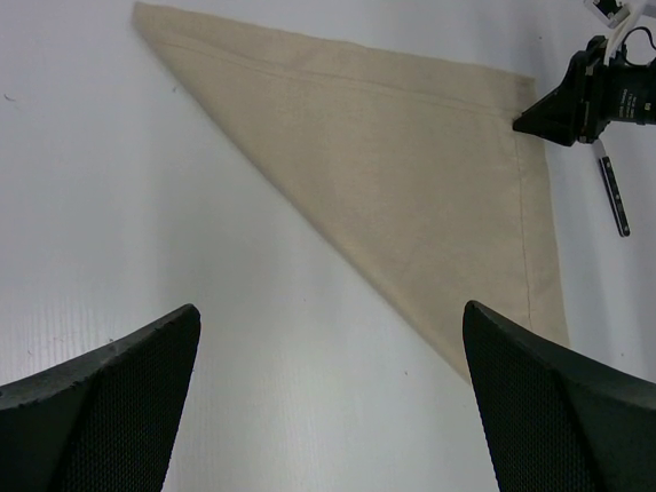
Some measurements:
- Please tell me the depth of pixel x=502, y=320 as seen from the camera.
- 12.3 centimeters
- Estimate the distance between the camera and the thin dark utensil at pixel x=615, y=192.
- 62.1 centimeters
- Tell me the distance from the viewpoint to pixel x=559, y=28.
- 63.2 centimeters
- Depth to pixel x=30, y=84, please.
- 37.0 centimeters
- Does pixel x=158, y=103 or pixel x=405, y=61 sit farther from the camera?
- Pixel x=405, y=61
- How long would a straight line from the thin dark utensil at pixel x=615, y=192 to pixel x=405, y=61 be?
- 35.7 centimeters
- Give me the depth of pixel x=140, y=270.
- 38.1 centimeters
